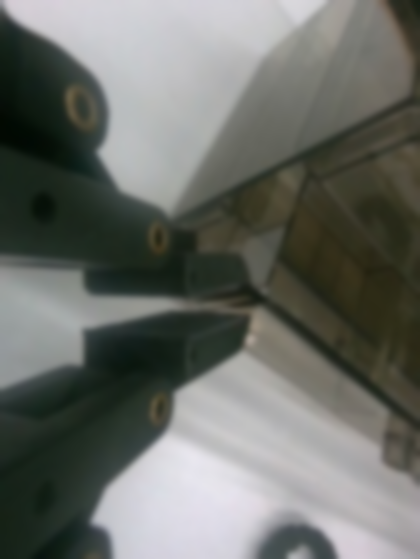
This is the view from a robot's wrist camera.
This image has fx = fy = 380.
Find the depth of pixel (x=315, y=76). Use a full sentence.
Pixel (x=315, y=76) sits 5 in from the camera.
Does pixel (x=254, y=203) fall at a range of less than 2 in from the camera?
no
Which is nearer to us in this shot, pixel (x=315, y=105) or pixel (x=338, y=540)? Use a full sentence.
Of the two, pixel (x=315, y=105) and pixel (x=338, y=540), the one nearest the camera is pixel (x=315, y=105).
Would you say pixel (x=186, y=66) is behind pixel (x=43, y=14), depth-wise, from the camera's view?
yes
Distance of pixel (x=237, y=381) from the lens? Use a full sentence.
The distance from the camera to pixel (x=237, y=381) is 7 in.
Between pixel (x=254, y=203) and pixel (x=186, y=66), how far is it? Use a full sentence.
Taking depth into account, pixel (x=186, y=66) and pixel (x=254, y=203) are 4 in apart.
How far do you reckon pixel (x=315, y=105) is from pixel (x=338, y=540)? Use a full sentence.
The actual distance between pixel (x=315, y=105) and pixel (x=338, y=540) is close to 8 in.
